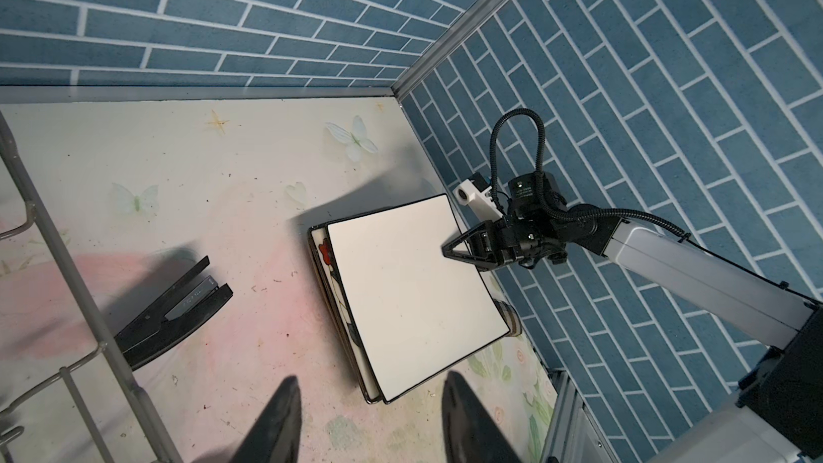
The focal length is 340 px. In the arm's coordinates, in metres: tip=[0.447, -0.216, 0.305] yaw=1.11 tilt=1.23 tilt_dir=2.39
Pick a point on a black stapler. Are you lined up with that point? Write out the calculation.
Black stapler: at (187, 305)
Spot straight below the gripper: (146, 435)
Error right in the image ≈ -0.003 m
Error up in the image ≈ 0.093 m
Image right, in the arm's axes = (cos(yaw), sin(yaw)) = (cos(1.11), sin(1.11)) = (0.445, 0.896)
Image up, in the arm's axes = (-sin(yaw), cos(yaw)) = (-0.896, 0.445)
Move = error right × image right + error up × image up = -0.003 × (0.445, 0.896) + 0.093 × (-0.896, 0.445) = (-0.085, 0.039) m
Goal = tip + move = (0.447, -0.216) + (-0.085, 0.039) = (0.362, -0.177) m
Length of the move = √((-0.085)² + 0.039²) = 0.094 m
Lined up (within 0.02 m)? 0.094 ≥ 0.02, so no
